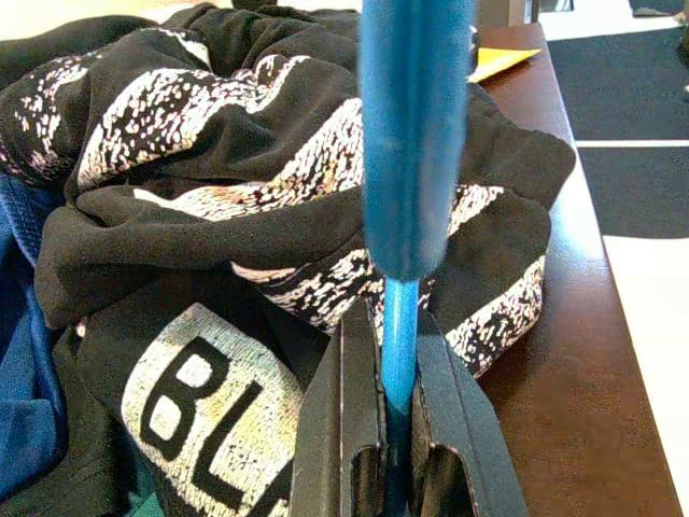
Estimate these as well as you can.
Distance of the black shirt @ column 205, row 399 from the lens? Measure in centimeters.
12.1 cm
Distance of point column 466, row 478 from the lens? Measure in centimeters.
6.0 cm
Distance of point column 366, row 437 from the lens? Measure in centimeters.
6.5 cm
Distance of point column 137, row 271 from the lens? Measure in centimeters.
13.5 cm
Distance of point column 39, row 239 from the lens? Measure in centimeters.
19.7 cm
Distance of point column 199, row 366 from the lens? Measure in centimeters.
12.7 cm
